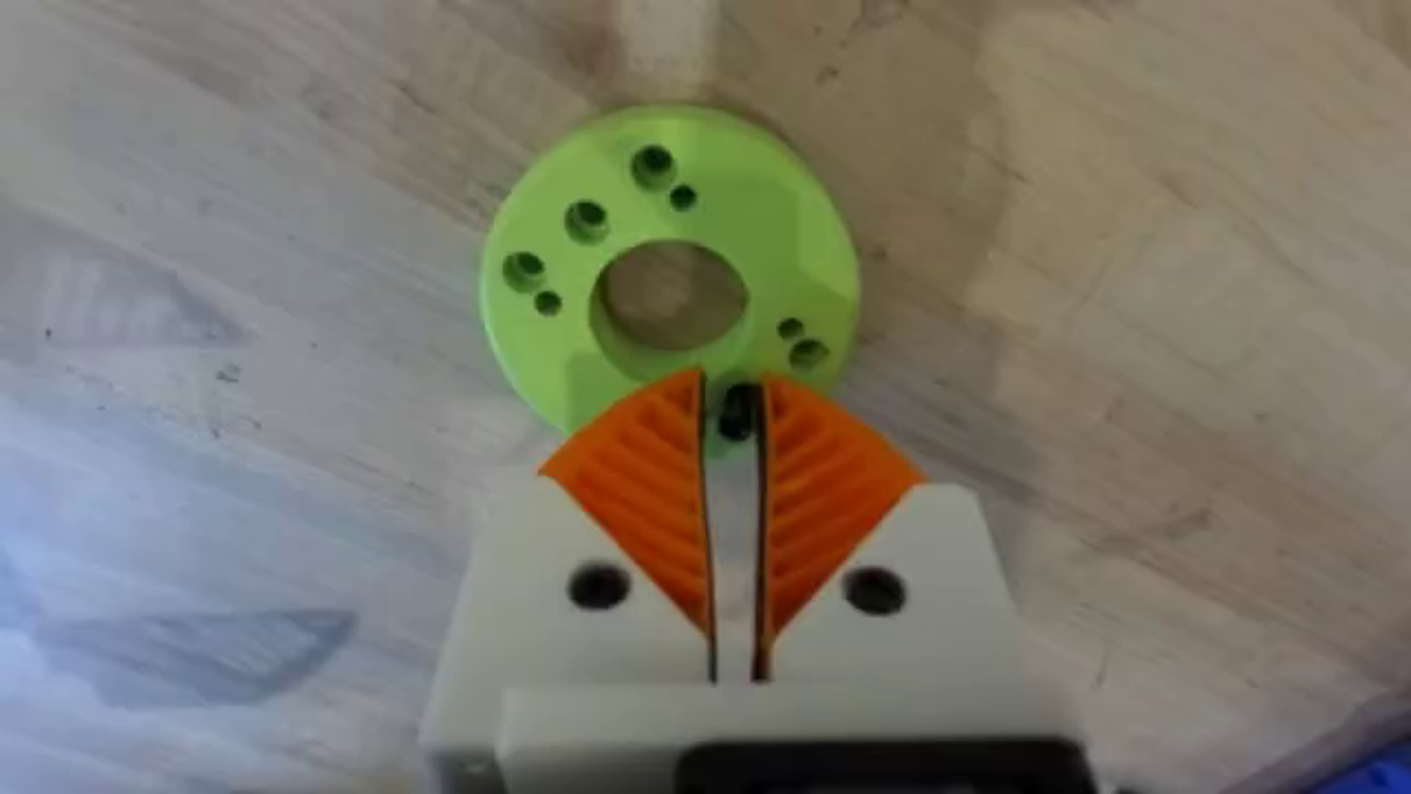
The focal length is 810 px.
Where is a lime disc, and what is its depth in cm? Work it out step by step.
Location: (572, 263)
Opposite edges: (477, 289), (847, 230)
Size in the image = √((847 - 477)² + (289 - 230)²) = 375 px
Real size ≈ 8.6 cm
Depth = focal length · real size / size in the image = 810 · 8.6 / 375 = 18.6 cm
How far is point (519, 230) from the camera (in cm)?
17.8
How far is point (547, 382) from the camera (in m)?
0.204
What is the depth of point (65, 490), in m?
0.240
